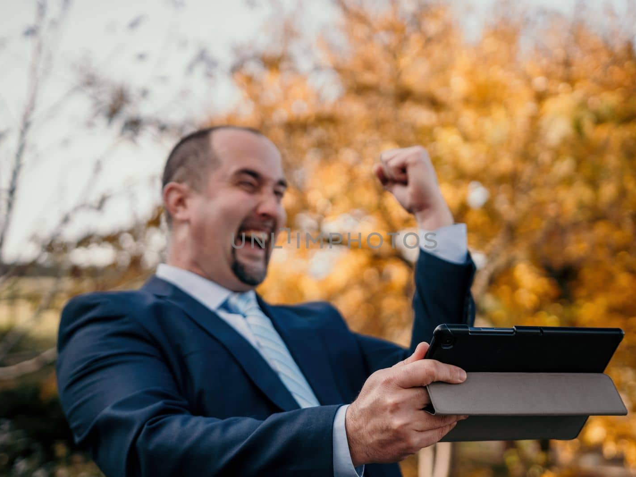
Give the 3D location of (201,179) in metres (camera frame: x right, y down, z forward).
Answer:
(-0.46, -0.23, 2.20)

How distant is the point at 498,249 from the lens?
6.21 meters

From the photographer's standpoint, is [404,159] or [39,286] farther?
[39,286]

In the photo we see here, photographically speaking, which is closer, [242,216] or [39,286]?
[242,216]

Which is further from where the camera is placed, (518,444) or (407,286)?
(518,444)

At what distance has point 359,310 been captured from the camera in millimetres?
7656

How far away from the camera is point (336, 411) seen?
3.63 ft

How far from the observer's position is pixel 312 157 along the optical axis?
6770mm

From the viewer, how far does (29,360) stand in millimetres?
4006

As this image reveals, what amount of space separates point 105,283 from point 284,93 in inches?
140

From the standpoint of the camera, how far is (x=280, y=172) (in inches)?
87.9

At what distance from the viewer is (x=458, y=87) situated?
6.19 meters

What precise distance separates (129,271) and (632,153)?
5044 mm

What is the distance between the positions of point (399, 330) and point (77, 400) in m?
6.67

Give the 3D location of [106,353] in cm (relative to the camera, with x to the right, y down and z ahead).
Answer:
(-57, 31, 151)

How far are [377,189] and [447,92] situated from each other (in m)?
1.39

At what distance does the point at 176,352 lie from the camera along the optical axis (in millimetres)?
1679

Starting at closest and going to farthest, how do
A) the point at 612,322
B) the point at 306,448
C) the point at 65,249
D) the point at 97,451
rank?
the point at 306,448 < the point at 97,451 < the point at 65,249 < the point at 612,322

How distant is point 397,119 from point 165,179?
14.7 ft

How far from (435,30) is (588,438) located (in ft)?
16.4

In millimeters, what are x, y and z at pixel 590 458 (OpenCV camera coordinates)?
(6257, 5056, 12645)

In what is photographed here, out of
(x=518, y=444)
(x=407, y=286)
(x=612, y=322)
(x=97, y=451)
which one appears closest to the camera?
(x=97, y=451)

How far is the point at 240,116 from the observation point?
6.63 m
